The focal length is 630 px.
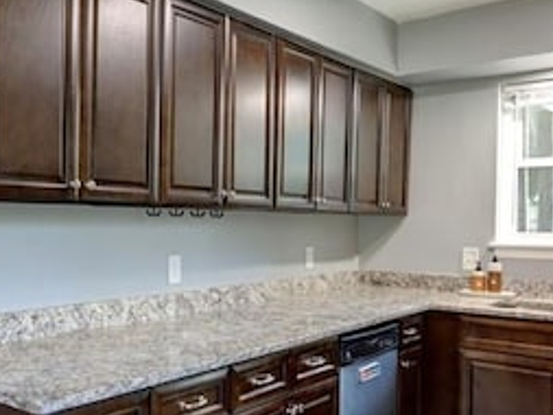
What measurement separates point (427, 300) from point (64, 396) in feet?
8.37

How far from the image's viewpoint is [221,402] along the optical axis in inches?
78.4

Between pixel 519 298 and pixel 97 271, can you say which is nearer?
pixel 97 271

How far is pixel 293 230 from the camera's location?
12.4 feet

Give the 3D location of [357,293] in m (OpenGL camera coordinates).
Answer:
(0.43, -0.52, -3.98)

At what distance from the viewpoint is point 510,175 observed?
4.15 meters

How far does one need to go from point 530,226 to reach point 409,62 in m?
1.16

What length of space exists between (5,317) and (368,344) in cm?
160

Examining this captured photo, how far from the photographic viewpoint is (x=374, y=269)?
14.5 ft

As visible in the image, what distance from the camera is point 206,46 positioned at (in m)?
2.50

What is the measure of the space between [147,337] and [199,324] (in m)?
0.41

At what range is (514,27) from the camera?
3712 mm

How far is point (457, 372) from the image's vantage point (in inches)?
137

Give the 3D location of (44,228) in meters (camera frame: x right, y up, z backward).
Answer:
(-0.84, -0.08, -2.19)

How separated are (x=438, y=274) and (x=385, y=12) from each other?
1.60m

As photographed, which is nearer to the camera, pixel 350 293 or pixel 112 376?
pixel 112 376

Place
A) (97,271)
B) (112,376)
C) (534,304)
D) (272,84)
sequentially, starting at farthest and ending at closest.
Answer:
(534,304), (272,84), (97,271), (112,376)

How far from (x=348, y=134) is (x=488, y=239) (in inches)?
43.6

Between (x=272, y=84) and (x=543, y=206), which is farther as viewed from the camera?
(x=543, y=206)

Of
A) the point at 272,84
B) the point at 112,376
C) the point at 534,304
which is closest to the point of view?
the point at 112,376

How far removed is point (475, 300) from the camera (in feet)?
12.5

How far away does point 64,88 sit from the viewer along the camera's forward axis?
6.12 ft

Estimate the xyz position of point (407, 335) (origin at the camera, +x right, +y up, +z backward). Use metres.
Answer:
(0.59, -0.63, -3.34)
